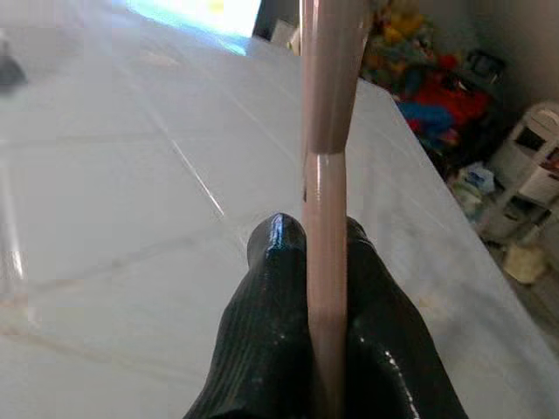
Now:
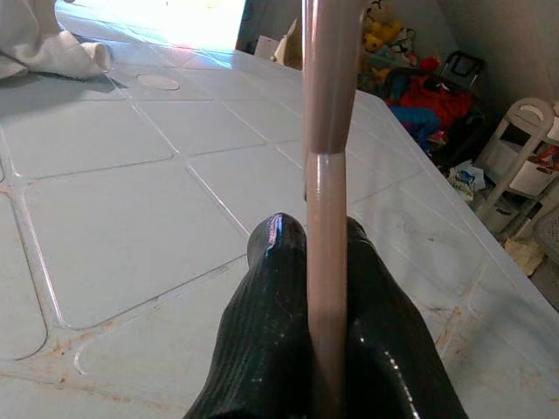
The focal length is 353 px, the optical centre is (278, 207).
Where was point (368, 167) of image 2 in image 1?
[360, 158]
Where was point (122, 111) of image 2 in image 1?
[116, 86]
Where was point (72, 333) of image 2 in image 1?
[30, 288]
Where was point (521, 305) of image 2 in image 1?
[495, 304]
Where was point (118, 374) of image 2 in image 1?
[69, 330]
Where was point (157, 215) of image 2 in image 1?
[134, 187]
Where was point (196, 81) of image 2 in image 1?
[198, 62]
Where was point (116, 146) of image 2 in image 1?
[104, 119]
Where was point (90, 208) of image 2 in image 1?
[67, 175]
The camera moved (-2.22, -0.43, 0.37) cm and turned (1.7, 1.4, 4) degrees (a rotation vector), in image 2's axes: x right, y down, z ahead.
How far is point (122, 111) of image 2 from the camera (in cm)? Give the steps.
Match in image 1: (116, 86)
Lens distortion: small
Without the rotation = (116, 86) rotated by (-1.7, -1.4, -4) degrees = (99, 108)
Parallax in x = 99 - 122 = -23 px
Pixels from centre = 99 - 278 = -179 px
Depth = (focal length × move right - pixels from centre × move ahead) / parallax = (353 × (-2.22) - (-179) × 0.37) / (-23) = (-783.66 - (-66.23)) / (-23) = -717.43 / (-23) = 31.2 cm
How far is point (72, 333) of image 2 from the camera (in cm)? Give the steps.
Match in image 1: (30, 288)
Lens distortion: small
Without the rotation = (30, 288) rotated by (-1.7, -1.4, -4) degrees = (22, 319)
Parallax in x = 22 - 72 = -50 px
Pixels from centre = 22 - 278 = -256 px
Depth = (focal length × move right - pixels from centre × move ahead) / parallax = (353 × (-2.22) - (-256) × 0.37) / (-50) = (-783.66 - (-94.72)) / (-50) = -688.94 / (-50) = 13.8 cm
